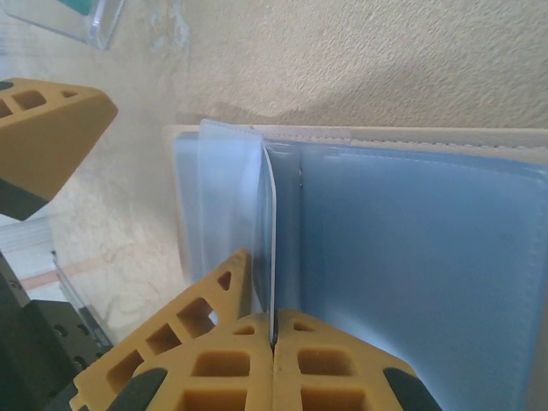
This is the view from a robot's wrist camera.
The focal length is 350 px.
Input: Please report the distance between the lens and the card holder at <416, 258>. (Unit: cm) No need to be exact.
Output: 8 cm
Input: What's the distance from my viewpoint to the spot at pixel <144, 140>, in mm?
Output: 201 mm
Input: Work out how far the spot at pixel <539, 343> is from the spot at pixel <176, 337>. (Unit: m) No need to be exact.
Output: 0.09 m
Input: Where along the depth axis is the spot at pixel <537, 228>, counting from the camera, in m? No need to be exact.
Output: 0.06 m
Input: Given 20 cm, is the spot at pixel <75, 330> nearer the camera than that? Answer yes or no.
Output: yes
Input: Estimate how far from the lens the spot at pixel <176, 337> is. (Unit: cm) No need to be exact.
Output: 11 cm
